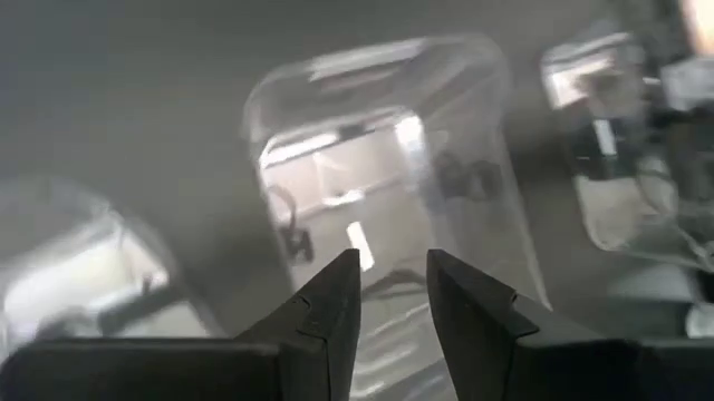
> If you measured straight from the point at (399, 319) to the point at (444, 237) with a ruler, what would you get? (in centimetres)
About 8.4 centimetres.
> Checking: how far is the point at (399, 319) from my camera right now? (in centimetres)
About 31.9 centimetres.
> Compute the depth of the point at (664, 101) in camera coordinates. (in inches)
About 16.7 inches.
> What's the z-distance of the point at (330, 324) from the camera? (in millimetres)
About 67 millimetres.
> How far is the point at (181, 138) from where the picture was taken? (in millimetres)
About 270 millimetres.
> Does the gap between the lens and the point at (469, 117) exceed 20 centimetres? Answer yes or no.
Yes.
